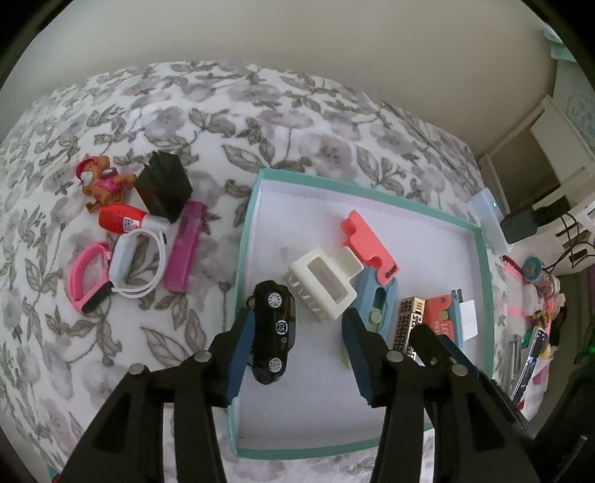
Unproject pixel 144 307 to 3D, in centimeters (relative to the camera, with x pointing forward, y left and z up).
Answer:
(15.6, 12.6, -4.3)

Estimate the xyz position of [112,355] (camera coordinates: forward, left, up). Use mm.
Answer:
(134, 159, -86)

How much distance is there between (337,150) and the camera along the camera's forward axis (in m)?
0.242

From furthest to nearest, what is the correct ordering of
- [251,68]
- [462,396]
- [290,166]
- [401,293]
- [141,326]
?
[251,68] → [290,166] → [401,293] → [141,326] → [462,396]

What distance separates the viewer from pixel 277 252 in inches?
7.66

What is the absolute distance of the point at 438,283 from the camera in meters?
0.221

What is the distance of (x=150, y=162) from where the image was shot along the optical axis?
143 millimetres

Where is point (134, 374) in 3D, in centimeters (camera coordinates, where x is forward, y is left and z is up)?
(6.0, 6.0, -4.4)

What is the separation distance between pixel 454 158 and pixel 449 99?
0.487 ft

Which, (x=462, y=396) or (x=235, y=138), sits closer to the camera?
(x=462, y=396)

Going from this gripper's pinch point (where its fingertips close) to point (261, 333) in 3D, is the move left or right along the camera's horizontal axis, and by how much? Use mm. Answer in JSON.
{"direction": "left", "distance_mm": 22}

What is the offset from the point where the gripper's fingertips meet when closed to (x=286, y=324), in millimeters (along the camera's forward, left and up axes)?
(15, 6, -10)

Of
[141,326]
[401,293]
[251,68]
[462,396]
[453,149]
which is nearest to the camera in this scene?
[462,396]

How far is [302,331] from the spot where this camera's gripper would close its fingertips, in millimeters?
54

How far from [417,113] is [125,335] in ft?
1.935

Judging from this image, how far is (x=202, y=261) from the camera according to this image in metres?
0.179

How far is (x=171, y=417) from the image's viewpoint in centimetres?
13.2

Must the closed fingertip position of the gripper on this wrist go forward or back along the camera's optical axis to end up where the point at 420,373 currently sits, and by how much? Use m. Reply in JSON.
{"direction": "back", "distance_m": 0.063}

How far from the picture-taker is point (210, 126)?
22.2 cm

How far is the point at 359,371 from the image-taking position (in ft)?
0.272

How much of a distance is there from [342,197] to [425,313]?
140mm

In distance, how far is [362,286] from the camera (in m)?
0.184

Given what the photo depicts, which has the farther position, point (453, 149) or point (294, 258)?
point (453, 149)

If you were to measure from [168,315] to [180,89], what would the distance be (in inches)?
12.26

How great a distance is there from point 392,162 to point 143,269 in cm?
30.3

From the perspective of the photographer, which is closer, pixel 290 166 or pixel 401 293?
pixel 401 293

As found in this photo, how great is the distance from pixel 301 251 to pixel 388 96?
39.0 cm
